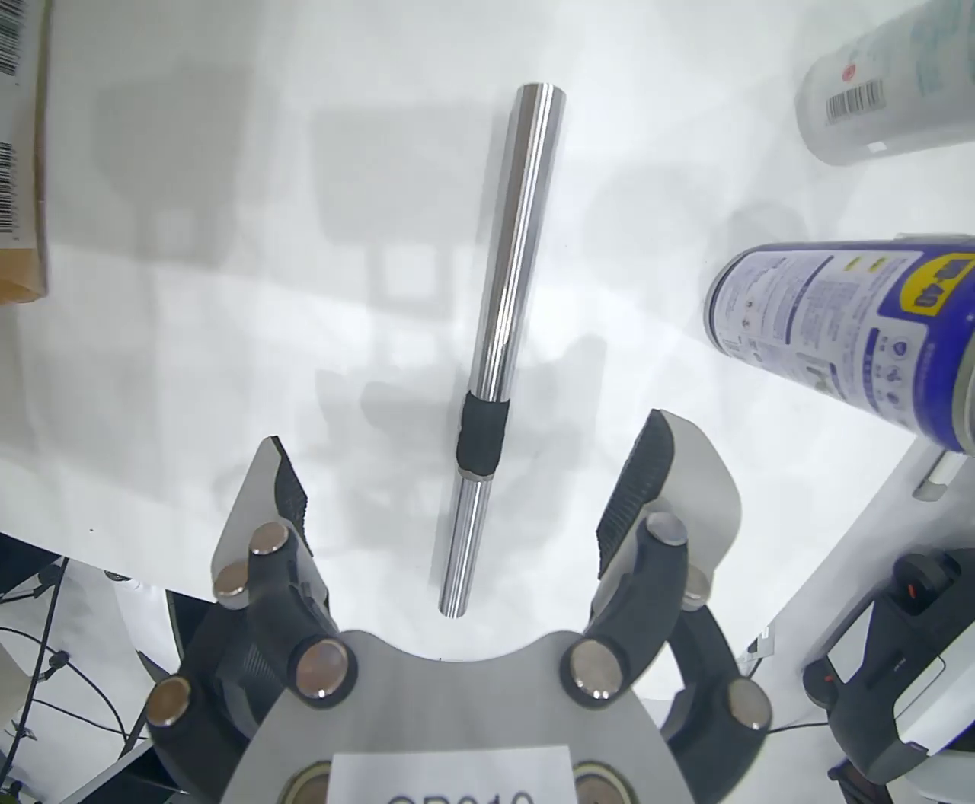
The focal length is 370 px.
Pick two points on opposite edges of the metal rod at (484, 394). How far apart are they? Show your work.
Physical size ≈ 22.9 cm
Edges: (444, 614), (542, 84)
Size in the image = √((542 − 444)² + (614 − 84)²) = 539 px
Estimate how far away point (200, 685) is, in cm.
6.1
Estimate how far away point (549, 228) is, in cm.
13.6
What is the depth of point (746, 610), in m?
0.20
